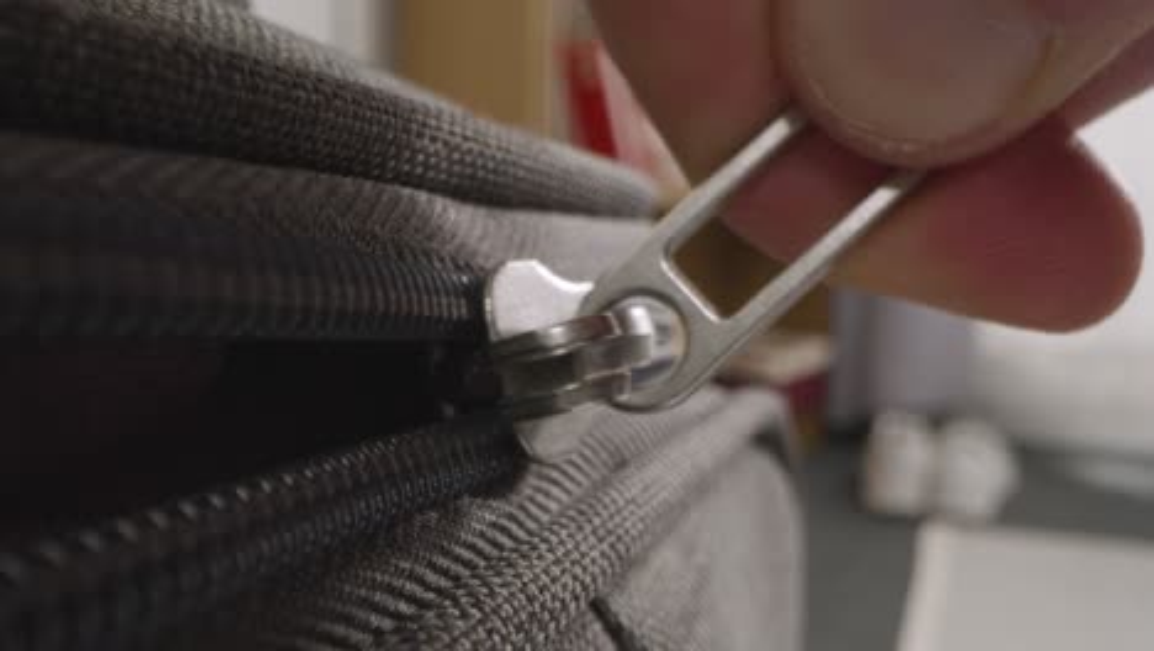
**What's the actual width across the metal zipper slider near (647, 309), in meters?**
0.008

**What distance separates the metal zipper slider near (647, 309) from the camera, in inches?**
3.8

